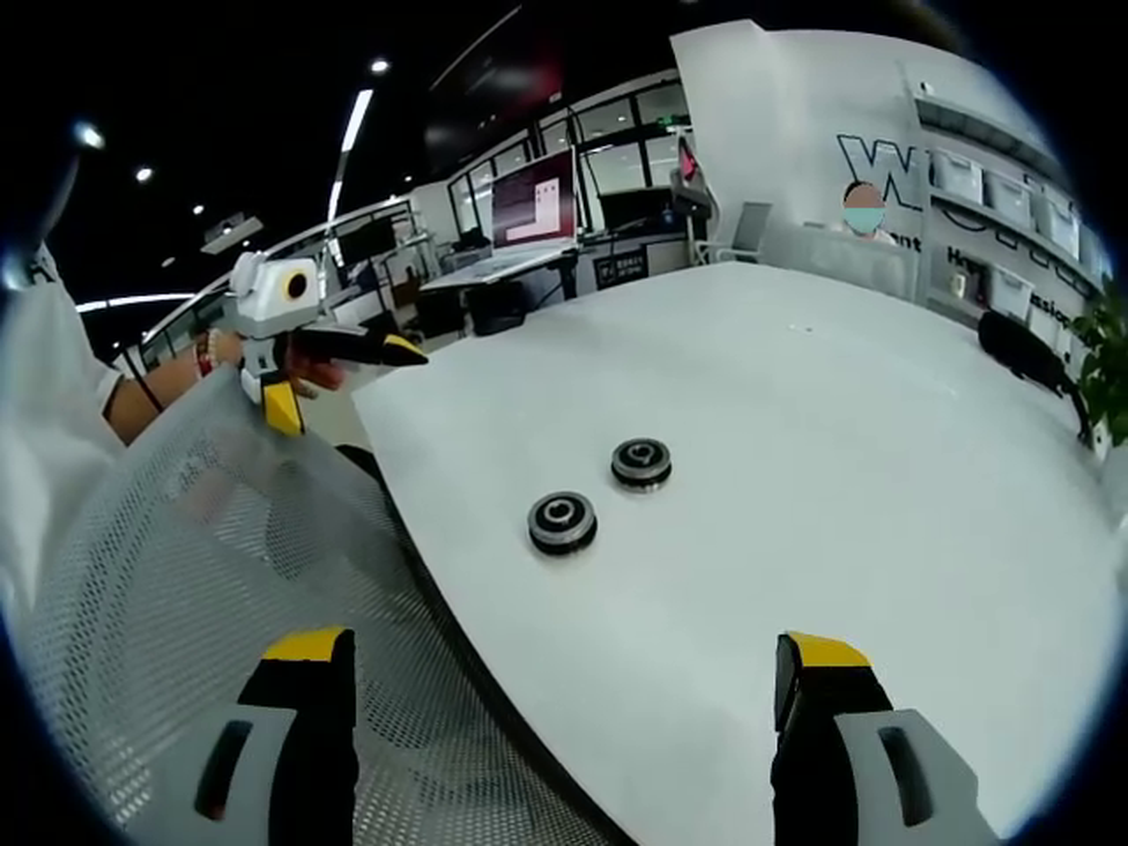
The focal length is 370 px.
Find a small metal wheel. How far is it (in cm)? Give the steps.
Position in the image: (561, 519)
Edge pixels: (529, 523), (596, 523)
Span in pixels = 596 - 529 = 67 px
Real span ≈ 4.1 cm
Distance from the camera = focal length * real span / span in pixels = 370 * 4.1 / 67 = 22.6 cm
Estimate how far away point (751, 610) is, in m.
0.171
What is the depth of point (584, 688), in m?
0.156
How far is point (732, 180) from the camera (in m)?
1.627
